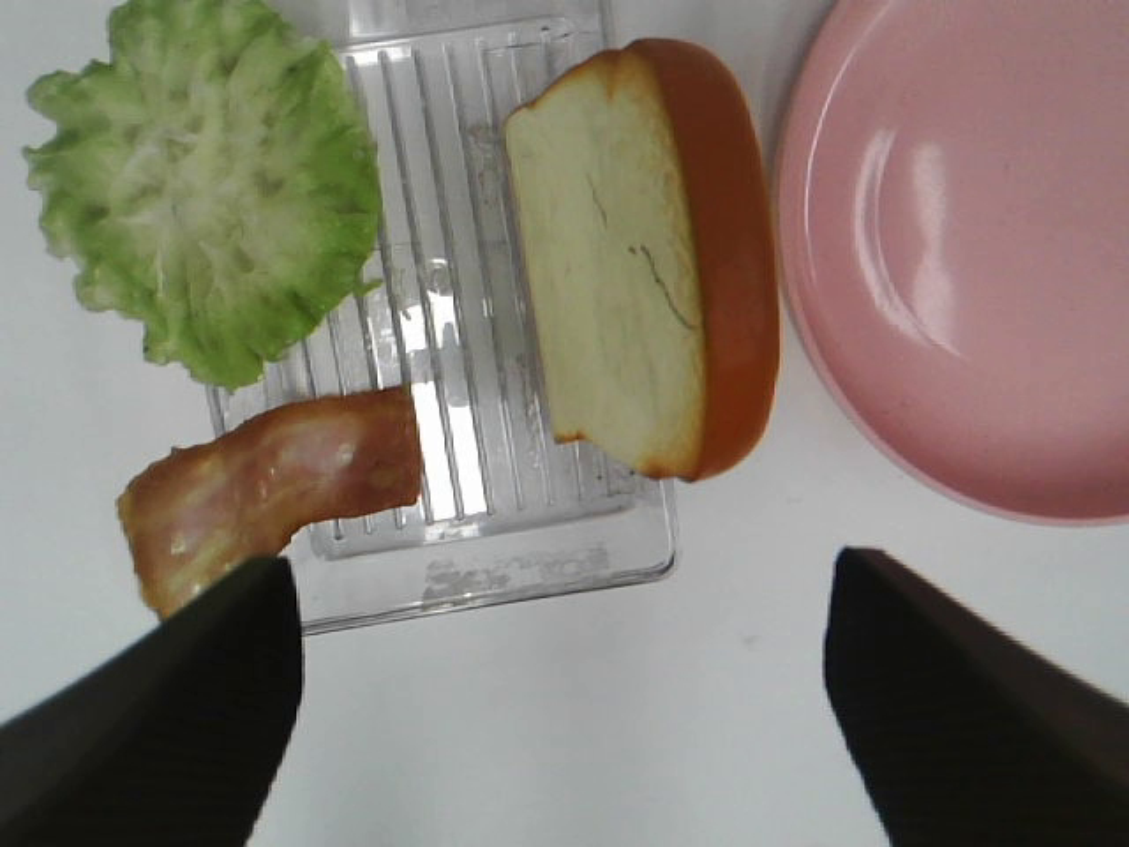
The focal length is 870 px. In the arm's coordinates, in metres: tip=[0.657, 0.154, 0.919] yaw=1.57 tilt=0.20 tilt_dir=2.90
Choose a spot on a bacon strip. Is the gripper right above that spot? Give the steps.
Bacon strip: pixel (224, 502)
Going straight down, the gripper lands at: (524, 384)
Offset right in the picture ≈ -0.086 m
Offset up in the picture ≈ -0.025 m
Picture right, in the arm's axes = (cos(yaw), sin(yaw)) = (cos(1.57), sin(1.57)) = (0.001, 1.000)
Picture up, in the arm's axes = (-sin(yaw), cos(yaw)) = (-1.000, 0.001)
Move = offset right * picture right + offset up * picture up = -0.086 * (0.001, 1.000) + (-0.025) * (-1.000, 0.001) = (0.025, -0.086) m
Goal = tip + move = (0.657, 0.154) + (0.025, -0.086) = (0.682, 0.068) m
Distance to move = sqrt(0.025^2 + (-0.086)^2) = 0.090 m
Lined up (within 0.02 m)? 0.090 >= 0.02, so no
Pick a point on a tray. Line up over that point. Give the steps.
Tray: pixel (523, 516)
Going straight down, the gripper lands at: (524, 384)
Offset right in the picture ≈ 0.000 m
Offset up in the picture ≈ -0.048 m
Picture right, in the arm's axes = (cos(yaw), sin(yaw)) = (cos(1.57), sin(1.57)) = (0.001, 1.000)
Picture up, in the arm's axes = (-sin(yaw), cos(yaw)) = (-1.000, 0.001)
Move = offset right * picture right + offset up * picture up = 0.000 * (0.001, 1.000) + (-0.048) * (-1.000, 0.001) = (0.048, 0.000) m
Goal = tip + move = (0.657, 0.154) + (0.048, 0.000) = (0.705, 0.154) m
Distance to move = sqrt(0.048^2 + 0.000^2) = 0.048 m
Lined up to begin with (within 0.02 m)? 0.048 >= 0.02, so no
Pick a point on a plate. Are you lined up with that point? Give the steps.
Plate: pixel (955, 184)
Going straight down, the gripper lands at: (524, 384)
Offset right in the picture ≈ 0.146 m
Offset up in the picture ≈ 0.071 m
Picture right, in the arm's axes = (cos(yaw), sin(yaw)) = (cos(1.57), sin(1.57)) = (0.001, 1.000)
Picture up, in the arm's axes = (-sin(yaw), cos(yaw)) = (-1.000, 0.001)
Move = offset right * picture right + offset up * picture up = 0.146 * (0.001, 1.000) + 0.071 * (-1.000, 0.001) = (-0.071, 0.146) m
Goal = tip + move = (0.657, 0.154) + (-0.071, 0.146) = (0.586, 0.300) m
Distance to move = sqrt((-0.071)^2 + 0.146^2) = 0.162 m
Lined up (within 0.02 m)? 0.162 >= 0.02, so no
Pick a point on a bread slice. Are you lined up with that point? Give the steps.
Bread slice: pixel (637, 177)
Going straight down, the gripper lands at: (524, 384)
Offset right in the picture ≈ 0.021 m
Offset up in the picture ≈ 0.065 m
Picture right, in the arm's axes = (cos(yaw), sin(yaw)) = (cos(1.57), sin(1.57)) = (0.001, 1.000)
Picture up, in the arm's axes = (-sin(yaw), cos(yaw)) = (-1.000, 0.001)
Move = offset right * picture right + offset up * picture up = 0.021 * (0.001, 1.000) + 0.065 * (-1.000, 0.001) = (-0.065, 0.021) m
Goal = tip + move = (0.657, 0.154) + (-0.065, 0.021) = (0.592, 0.175) m
Distance to move = sqrt((-0.065)^2 + 0.021^2) = 0.068 m
Lined up (within 0.02 m)? 0.068 >= 0.02, so no
